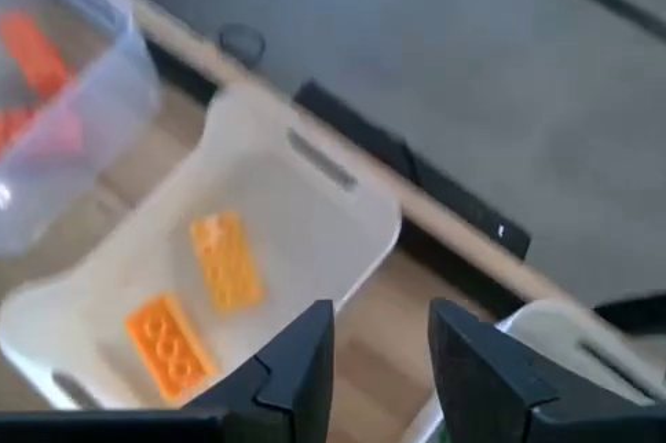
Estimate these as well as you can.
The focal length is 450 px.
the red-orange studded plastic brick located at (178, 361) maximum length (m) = 0.06
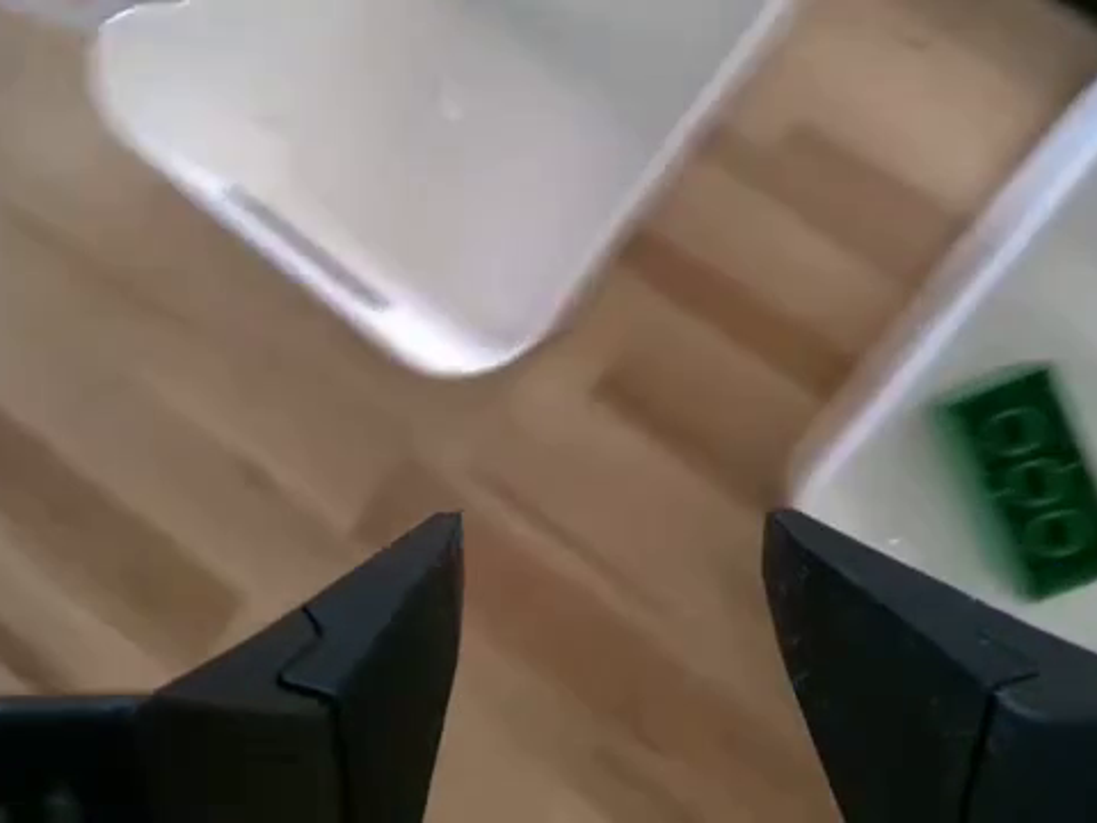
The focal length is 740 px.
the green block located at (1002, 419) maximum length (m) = 0.07
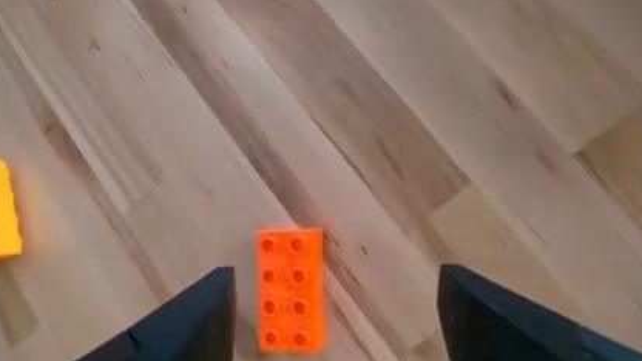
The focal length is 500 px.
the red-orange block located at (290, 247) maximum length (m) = 0.06
